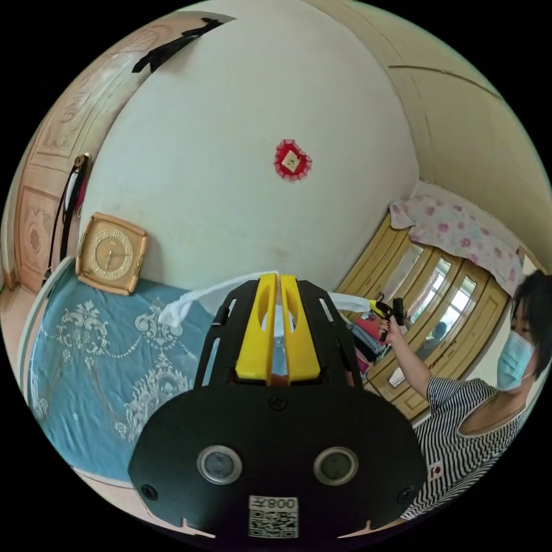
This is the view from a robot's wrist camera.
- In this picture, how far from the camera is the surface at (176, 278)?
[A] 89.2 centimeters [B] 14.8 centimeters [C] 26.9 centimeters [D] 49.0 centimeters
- A
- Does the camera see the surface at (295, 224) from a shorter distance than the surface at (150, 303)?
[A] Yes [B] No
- B
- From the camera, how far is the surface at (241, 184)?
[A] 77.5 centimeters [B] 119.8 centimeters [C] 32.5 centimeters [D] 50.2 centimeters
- A
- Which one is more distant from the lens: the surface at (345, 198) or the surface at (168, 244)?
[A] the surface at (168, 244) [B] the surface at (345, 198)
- B
